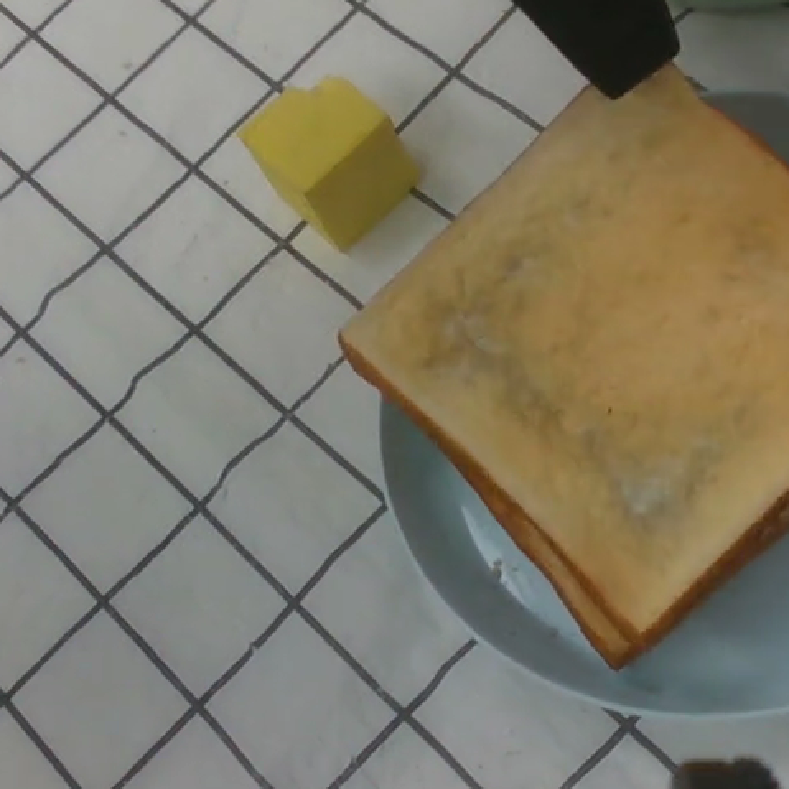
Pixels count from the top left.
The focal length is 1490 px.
Q: Panning which way, left or right, would bring the toast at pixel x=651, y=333 through the centre of the view before it exits?
Options: left | right
A: right
Q: If the yellow block at pixel x=322, y=140 were nudged slightly rightward in the image, would it get farther sideways from the toast?
Options: no | yes
A: no
Q: If each had a box made to fit it snugly and you swapped their boxes, which would not fit in its new box, the toast or the yellow block at pixel x=322, y=140?
Options: the yellow block | the toast
A: the toast
Q: If a camera held a short fixed distance away must tile images to capture a whole object, which of the toast or the yellow block at pixel x=322, y=140 would need more tiles?
Options: the yellow block | the toast
A: the toast
